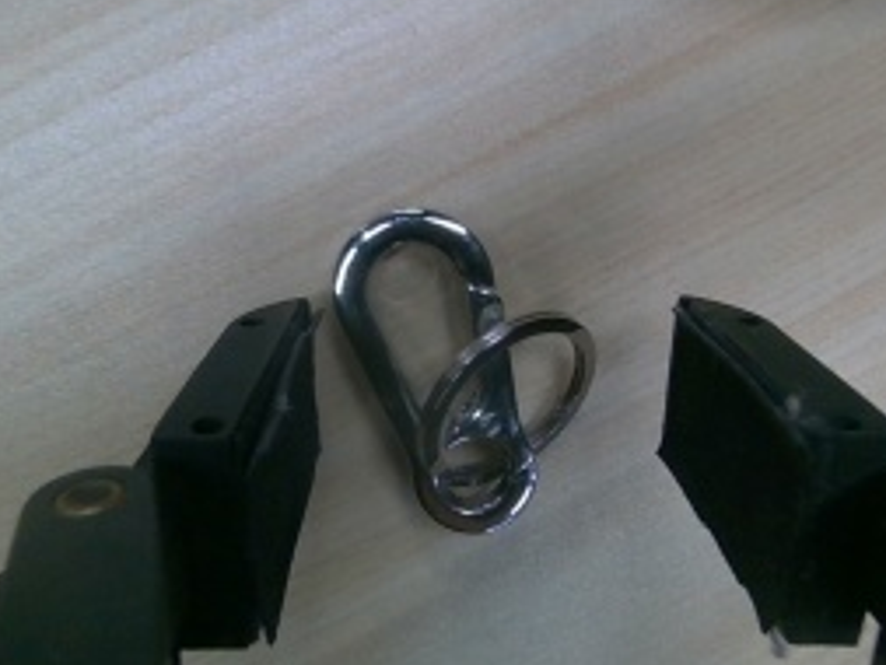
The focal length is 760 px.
Along its longest axis, how long is the small silver carabiner clip @ [474, 449] (cm)?

4.6 centimeters

The small silver carabiner clip @ [474, 449] — how wide is it in reality (cm)?

3.1 centimeters

